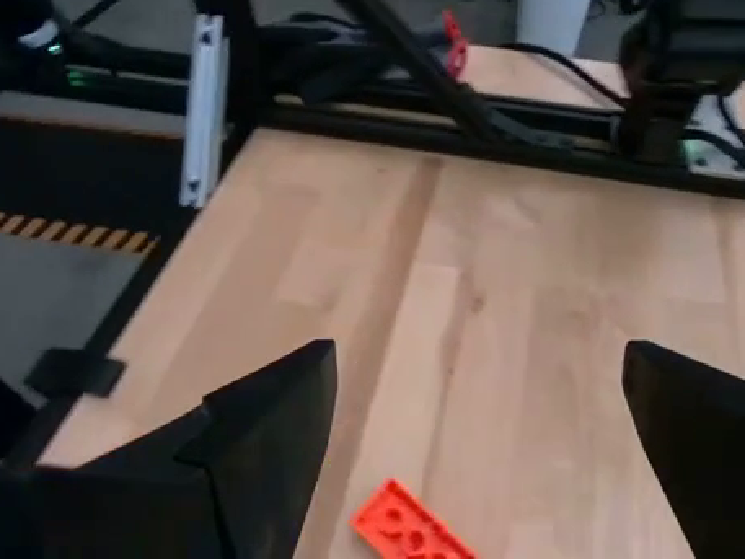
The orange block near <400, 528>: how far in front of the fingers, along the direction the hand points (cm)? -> 11.3
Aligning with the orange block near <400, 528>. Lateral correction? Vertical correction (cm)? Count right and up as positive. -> (-3.1, -16.7)
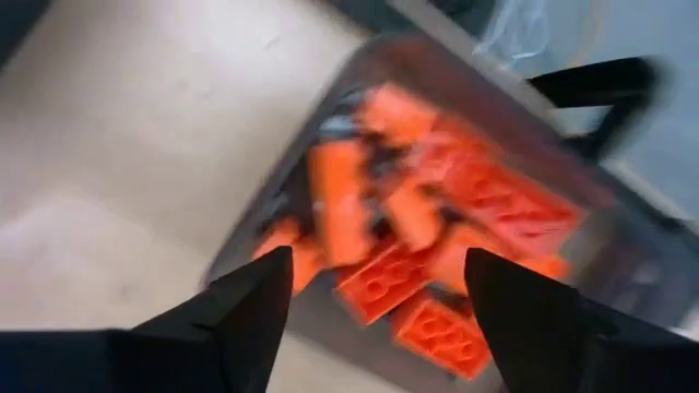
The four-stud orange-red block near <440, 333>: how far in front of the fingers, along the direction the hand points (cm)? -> 7.8
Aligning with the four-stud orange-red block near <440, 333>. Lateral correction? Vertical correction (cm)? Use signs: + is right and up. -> (4.3, -9.9)
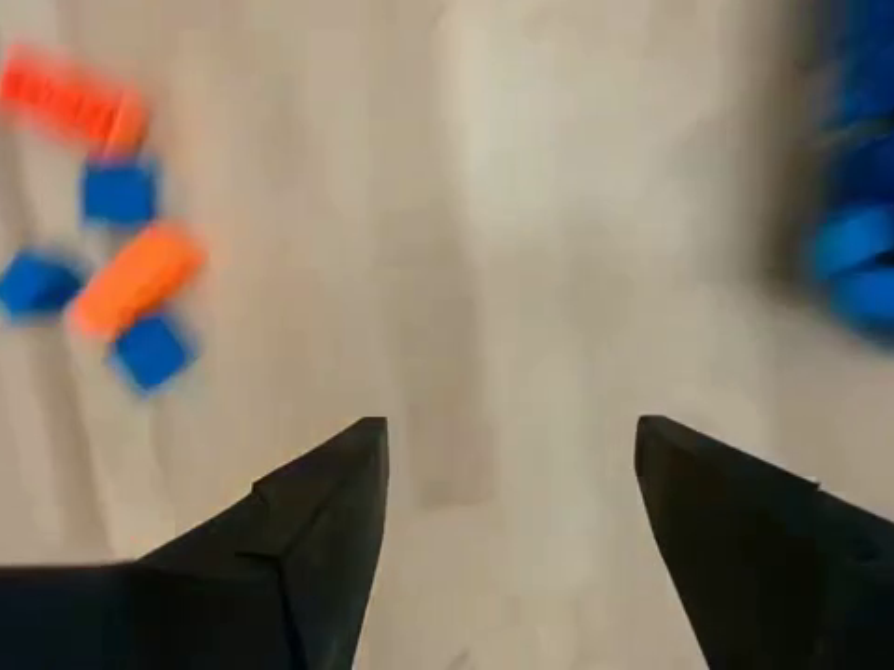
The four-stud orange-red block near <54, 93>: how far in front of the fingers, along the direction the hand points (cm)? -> 22.7
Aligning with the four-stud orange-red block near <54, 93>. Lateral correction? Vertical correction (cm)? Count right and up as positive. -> (-21.7, 6.5)
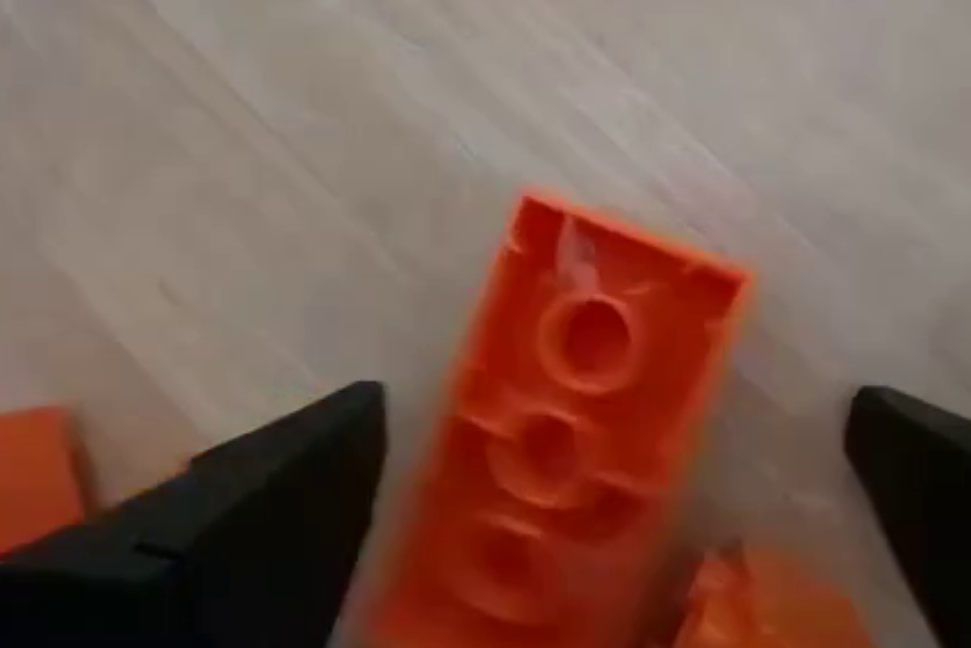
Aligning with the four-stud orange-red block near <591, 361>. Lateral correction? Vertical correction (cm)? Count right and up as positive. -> (-0.7, 1.1)
